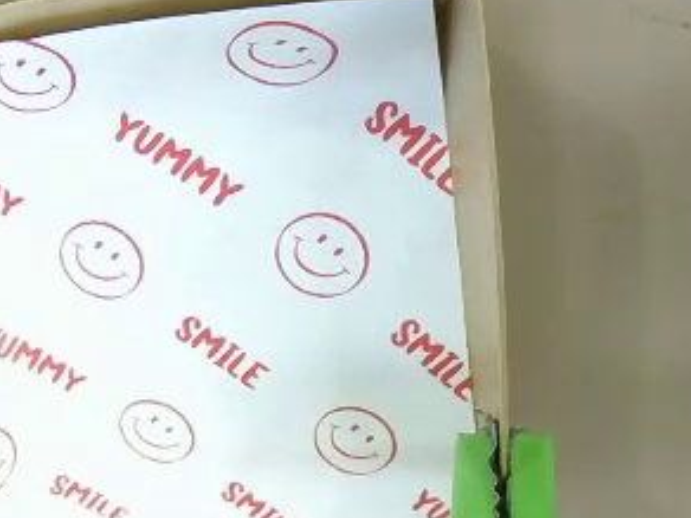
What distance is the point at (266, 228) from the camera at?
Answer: Roughly 15.1 centimeters from the viewpoint.
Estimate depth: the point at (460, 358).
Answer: Close to 15.4 centimeters.
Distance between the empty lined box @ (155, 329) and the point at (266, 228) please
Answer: Straight line: 3.4 centimeters.
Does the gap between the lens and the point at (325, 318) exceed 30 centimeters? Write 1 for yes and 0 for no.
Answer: 0
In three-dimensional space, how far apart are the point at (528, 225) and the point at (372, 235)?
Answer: ~3.0 centimeters
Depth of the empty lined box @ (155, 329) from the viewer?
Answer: Close to 16.7 centimeters.
